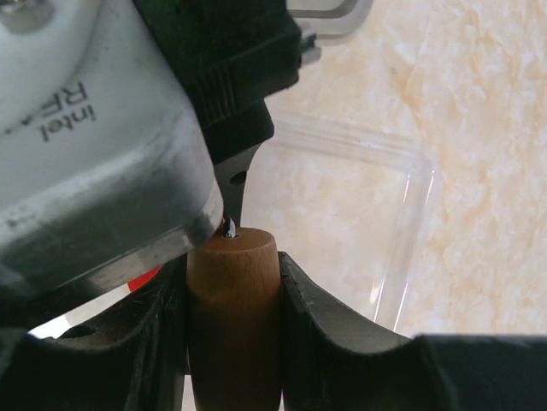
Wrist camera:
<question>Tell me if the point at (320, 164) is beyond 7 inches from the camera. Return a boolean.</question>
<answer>true</answer>
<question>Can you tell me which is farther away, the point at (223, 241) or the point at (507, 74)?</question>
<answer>point at (507, 74)</answer>
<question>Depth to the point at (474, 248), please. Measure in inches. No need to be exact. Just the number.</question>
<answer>16</answer>
